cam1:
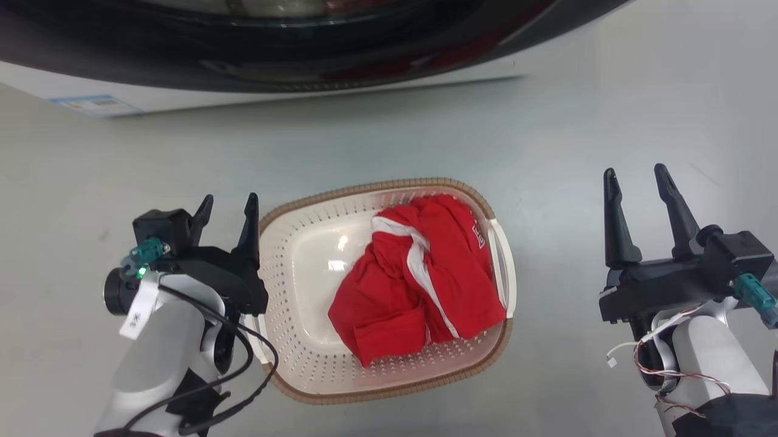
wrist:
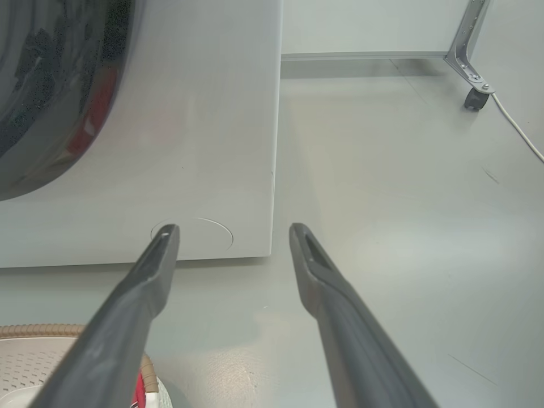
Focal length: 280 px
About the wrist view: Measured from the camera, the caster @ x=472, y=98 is 0.786 m away.
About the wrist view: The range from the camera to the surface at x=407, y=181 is 0.618 m.
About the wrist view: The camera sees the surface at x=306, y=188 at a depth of 0.611 m.
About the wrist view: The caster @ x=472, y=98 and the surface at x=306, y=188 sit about 0.539 m from each other.
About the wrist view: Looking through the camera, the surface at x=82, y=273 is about 0.453 m away.
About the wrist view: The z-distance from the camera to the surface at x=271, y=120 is 0.271 m.
